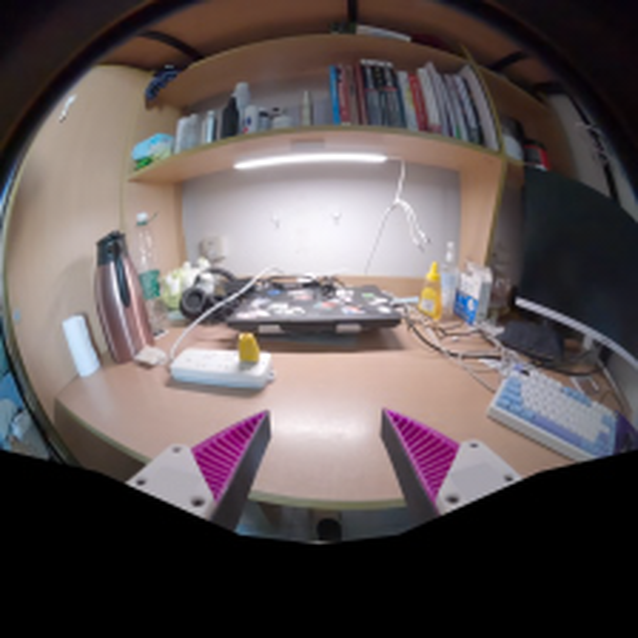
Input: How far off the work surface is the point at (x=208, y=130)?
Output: Its height is 0.504m.
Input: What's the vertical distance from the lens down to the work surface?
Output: The camera is at 0.243m.
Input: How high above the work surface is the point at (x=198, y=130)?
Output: Its height is 0.516m.
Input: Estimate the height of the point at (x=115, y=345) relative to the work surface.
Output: It's 0.045m up.
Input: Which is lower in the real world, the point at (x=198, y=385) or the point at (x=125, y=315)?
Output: The point at (x=198, y=385) is lower.
